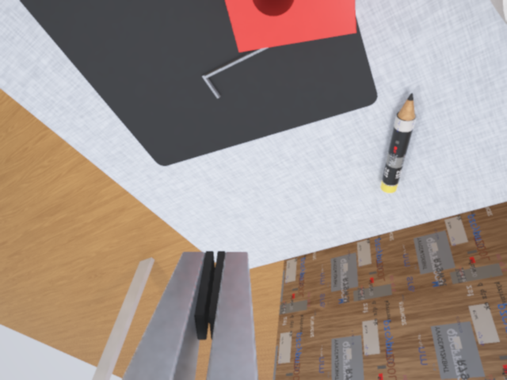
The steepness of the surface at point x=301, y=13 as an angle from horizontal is 0 degrees.
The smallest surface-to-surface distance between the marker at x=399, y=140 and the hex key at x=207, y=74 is 13.4 centimetres.
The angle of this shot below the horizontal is 43 degrees.
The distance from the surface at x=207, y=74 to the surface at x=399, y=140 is 19.8 centimetres.
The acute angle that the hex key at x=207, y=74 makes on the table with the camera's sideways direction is 30 degrees.
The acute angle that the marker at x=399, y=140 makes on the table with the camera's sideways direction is 85 degrees.
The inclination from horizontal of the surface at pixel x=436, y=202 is 0 degrees.
